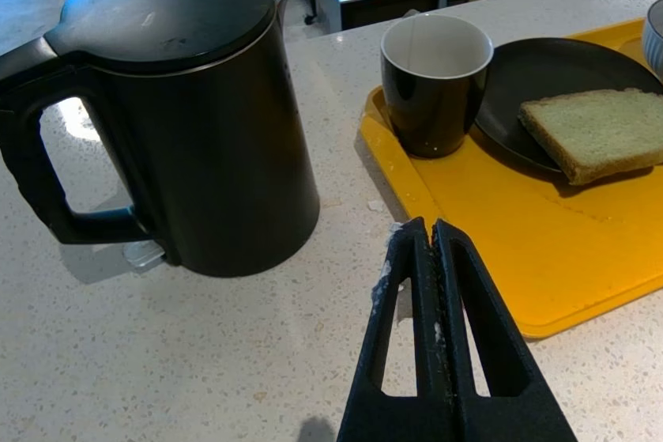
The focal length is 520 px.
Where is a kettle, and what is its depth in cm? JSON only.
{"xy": [161, 47], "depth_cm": 26.2}
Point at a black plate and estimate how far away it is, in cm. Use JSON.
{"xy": [544, 67], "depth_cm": 53.9}
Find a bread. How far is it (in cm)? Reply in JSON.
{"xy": [611, 133], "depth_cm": 45.1}
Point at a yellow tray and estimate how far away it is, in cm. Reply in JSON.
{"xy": [586, 247], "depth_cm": 42.2}
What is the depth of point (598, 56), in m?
0.542
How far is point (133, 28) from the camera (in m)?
0.269
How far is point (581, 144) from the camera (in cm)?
44.2
